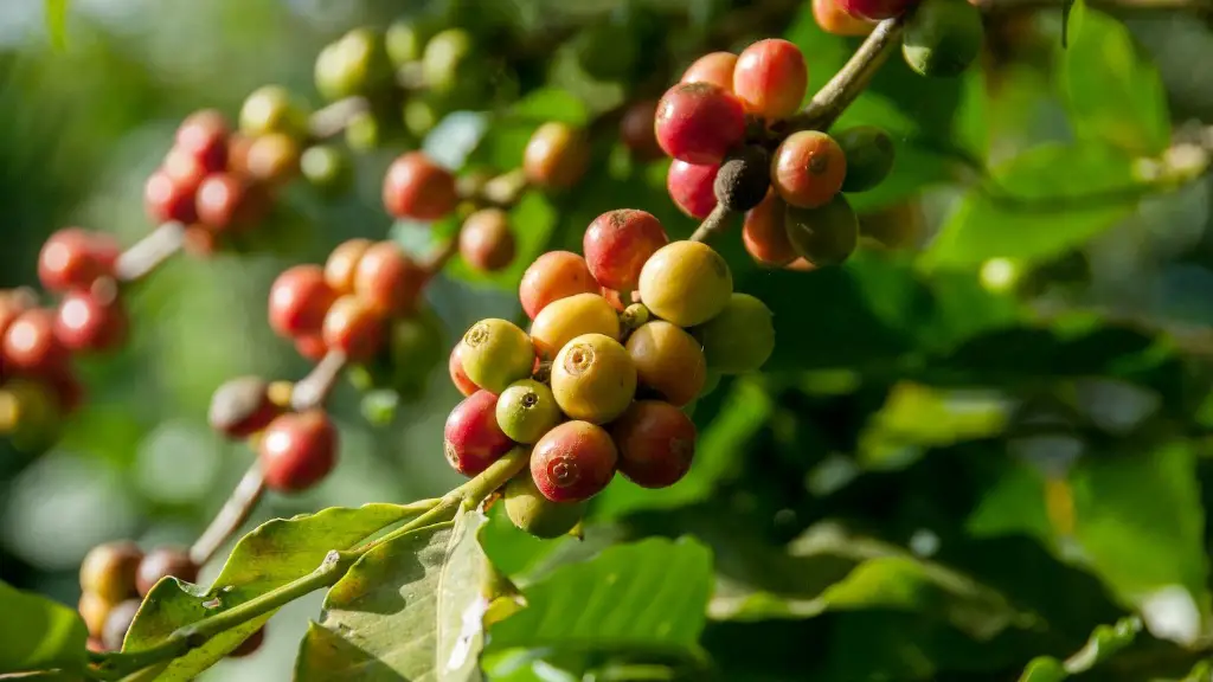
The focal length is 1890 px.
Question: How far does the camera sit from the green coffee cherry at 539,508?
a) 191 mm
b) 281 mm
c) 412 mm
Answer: b) 281 mm

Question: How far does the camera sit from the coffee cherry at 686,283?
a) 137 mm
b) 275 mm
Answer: b) 275 mm

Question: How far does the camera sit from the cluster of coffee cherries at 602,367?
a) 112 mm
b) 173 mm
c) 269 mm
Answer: c) 269 mm

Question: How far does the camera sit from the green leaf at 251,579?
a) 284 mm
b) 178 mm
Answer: a) 284 mm

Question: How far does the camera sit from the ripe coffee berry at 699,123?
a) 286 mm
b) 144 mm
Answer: a) 286 mm

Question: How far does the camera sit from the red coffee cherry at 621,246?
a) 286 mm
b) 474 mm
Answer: a) 286 mm

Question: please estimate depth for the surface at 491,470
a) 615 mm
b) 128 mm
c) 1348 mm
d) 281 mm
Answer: d) 281 mm

